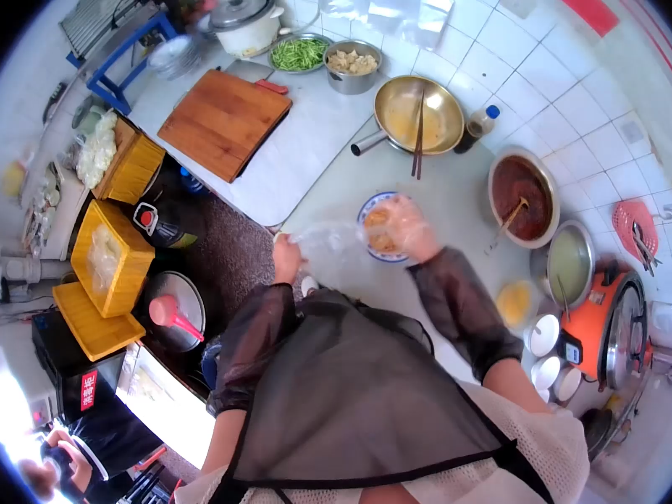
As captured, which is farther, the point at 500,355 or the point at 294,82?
the point at 294,82

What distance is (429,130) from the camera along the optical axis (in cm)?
61.6

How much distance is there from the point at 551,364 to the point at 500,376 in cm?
56.2

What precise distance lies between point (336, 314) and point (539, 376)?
2.373 feet

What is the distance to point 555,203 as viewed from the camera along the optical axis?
0.514m

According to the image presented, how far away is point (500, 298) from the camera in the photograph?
62.9 cm

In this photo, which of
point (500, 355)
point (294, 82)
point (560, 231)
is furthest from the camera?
point (294, 82)

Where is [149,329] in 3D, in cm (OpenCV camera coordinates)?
(-103.7, 41.4, 110.2)

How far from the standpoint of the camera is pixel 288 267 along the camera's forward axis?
0.500 meters

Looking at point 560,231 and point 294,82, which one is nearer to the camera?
point 560,231

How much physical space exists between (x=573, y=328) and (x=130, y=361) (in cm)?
174.0

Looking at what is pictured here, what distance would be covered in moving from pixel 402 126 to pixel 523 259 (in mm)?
524

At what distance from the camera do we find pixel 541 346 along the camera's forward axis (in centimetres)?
57.1

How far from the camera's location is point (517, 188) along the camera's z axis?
0.554 m

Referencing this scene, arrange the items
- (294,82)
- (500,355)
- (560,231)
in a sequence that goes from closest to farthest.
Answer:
1. (500,355)
2. (560,231)
3. (294,82)

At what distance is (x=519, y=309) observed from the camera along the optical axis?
622 mm

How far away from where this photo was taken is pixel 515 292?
623mm

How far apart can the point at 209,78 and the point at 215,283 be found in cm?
111.1

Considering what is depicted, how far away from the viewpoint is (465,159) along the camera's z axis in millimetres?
647

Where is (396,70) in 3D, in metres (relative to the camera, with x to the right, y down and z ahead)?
(0.169, -0.535, 0.607)

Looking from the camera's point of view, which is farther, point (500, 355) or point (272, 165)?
point (272, 165)

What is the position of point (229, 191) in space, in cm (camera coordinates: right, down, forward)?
(-28.8, -16.4, 64.5)

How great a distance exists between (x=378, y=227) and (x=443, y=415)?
456 millimetres
